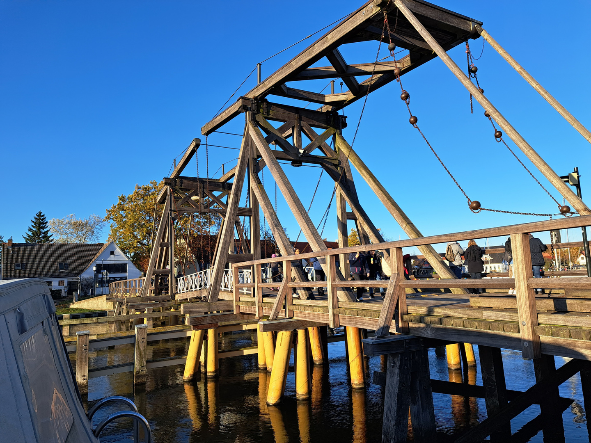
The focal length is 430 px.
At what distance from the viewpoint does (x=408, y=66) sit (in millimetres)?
9102

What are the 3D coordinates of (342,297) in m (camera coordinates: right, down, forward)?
(0.82, 1.33, 7.44)

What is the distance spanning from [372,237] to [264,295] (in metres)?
3.74

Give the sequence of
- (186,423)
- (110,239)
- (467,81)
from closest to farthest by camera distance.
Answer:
(467,81), (186,423), (110,239)

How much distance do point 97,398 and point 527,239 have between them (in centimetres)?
1151

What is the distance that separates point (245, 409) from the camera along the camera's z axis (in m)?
9.95

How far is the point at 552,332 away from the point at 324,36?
680 cm

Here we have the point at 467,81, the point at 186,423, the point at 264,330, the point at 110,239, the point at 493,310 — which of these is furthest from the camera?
the point at 110,239

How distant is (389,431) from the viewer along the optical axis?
433cm

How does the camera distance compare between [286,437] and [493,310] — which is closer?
[493,310]

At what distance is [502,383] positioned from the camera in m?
5.61

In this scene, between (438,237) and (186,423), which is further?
(186,423)

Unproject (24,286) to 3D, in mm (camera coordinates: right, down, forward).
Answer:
(-1477, 357, 2320)

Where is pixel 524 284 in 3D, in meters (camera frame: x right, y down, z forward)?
(1.99, 0.55, 3.70)

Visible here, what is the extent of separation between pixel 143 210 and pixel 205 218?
13.6 meters

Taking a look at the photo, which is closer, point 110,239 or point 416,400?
point 416,400

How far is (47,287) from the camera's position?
3230 mm

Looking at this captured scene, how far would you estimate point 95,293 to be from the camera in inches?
1892

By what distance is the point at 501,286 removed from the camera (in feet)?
13.1

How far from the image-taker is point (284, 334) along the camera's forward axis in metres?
9.24

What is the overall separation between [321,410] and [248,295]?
365cm

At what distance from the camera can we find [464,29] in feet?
24.2

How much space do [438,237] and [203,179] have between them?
16.7 metres
